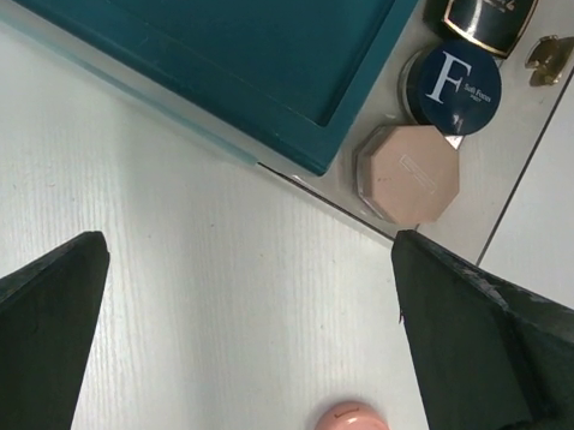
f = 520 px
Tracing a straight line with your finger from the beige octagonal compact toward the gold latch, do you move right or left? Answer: right
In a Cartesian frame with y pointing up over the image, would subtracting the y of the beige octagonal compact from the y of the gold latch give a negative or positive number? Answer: positive
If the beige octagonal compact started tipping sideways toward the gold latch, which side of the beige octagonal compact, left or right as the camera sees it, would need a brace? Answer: right
